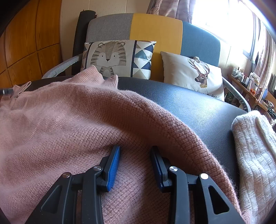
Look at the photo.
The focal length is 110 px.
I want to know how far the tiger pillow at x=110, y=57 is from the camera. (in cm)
57.8
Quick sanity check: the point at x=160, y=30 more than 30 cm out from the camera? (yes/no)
Yes
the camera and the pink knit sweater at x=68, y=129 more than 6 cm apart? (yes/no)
Yes
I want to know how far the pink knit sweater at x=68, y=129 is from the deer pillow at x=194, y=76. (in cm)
68.7
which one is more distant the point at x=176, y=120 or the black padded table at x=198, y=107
black padded table at x=198, y=107
